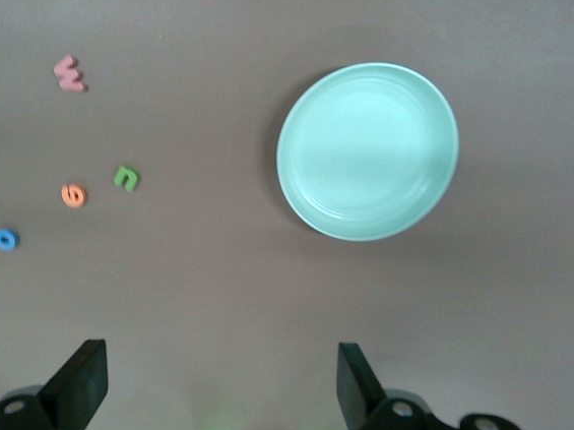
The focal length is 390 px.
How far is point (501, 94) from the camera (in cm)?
43.4
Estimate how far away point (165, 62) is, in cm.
42.0
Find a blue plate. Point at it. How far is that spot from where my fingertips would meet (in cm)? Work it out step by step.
Where the fingertips would meet: at (225, 351), depth ≈ 16.4 cm
Blue plate: at (367, 156), depth ≈ 45.3 cm
Ahead = object depth − fingertip depth = 45.3 − 16.4 = 28.9 cm
Right of the fingertips ≈ 14.4 cm
Down from the fingertips ≈ -12.0 cm
Distance = √(ahead² + right² + down²) = √(28.9² + 14.4² + (-12.0)²) = 34.4 cm
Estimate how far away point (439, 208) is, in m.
0.481
